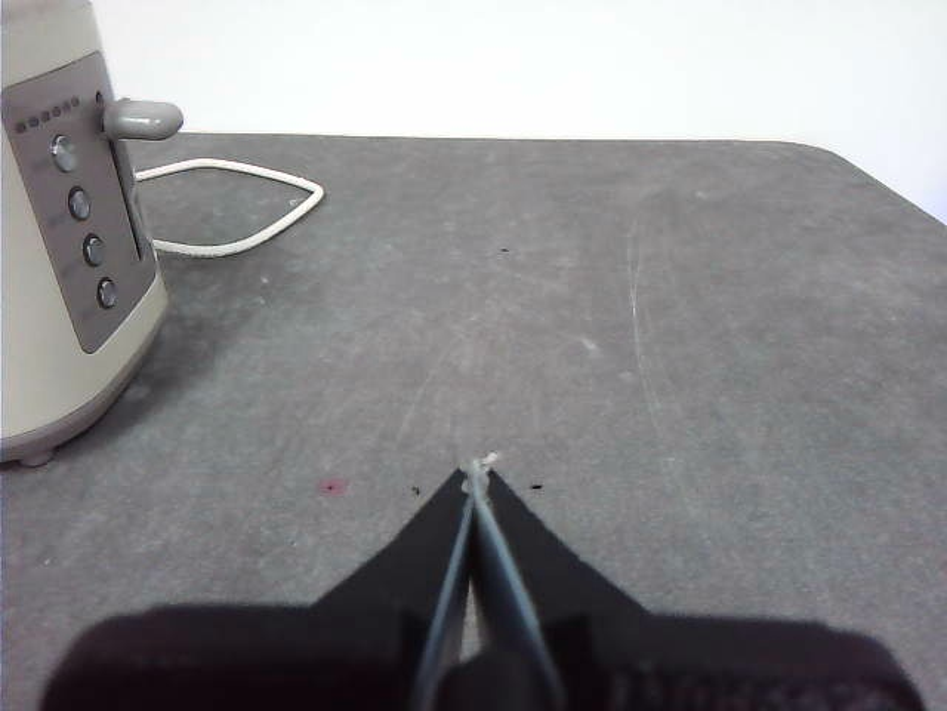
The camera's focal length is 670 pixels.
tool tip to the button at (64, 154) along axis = 15.8 cm
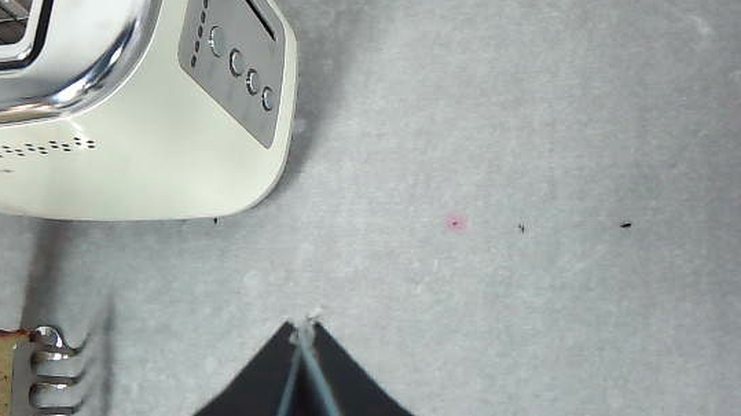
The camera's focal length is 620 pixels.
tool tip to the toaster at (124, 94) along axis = 13.8 cm
